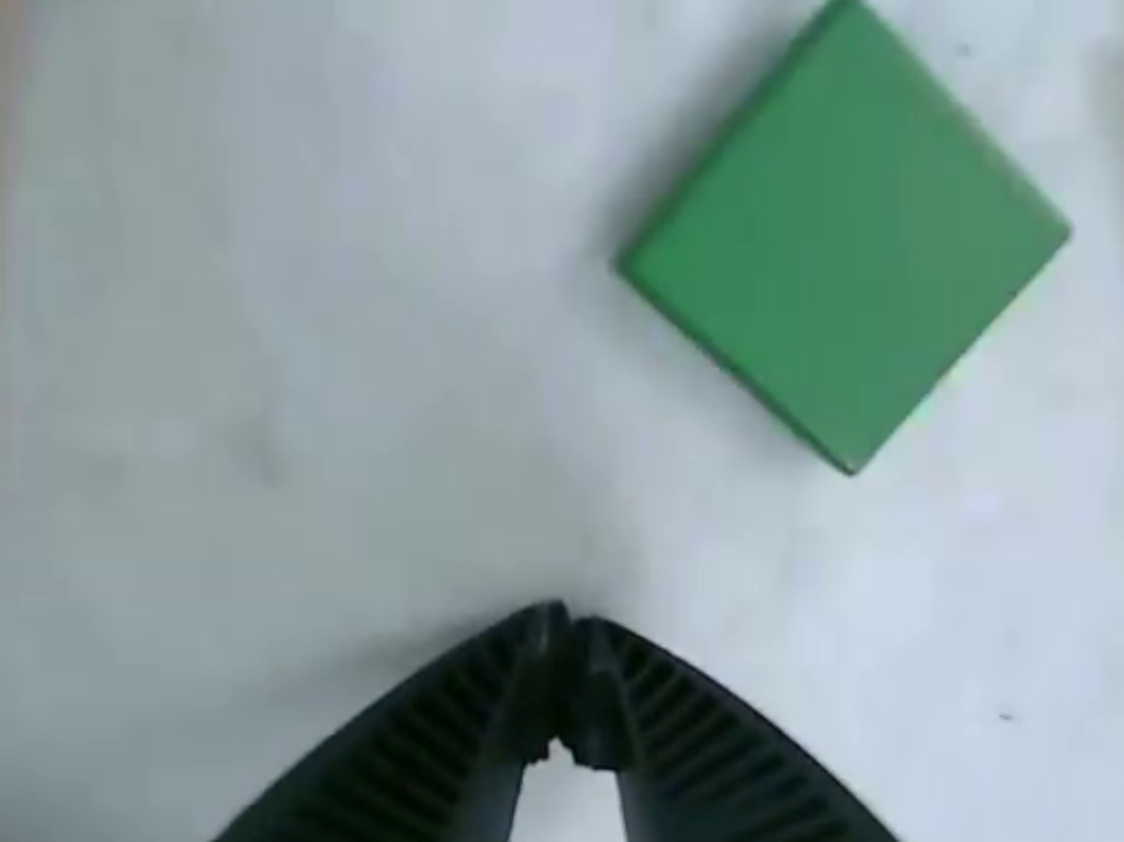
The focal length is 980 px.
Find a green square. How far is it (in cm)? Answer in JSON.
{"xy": [845, 241], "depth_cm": 11.3}
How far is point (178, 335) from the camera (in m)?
0.112
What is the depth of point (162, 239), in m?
0.110
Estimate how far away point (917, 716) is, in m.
0.135
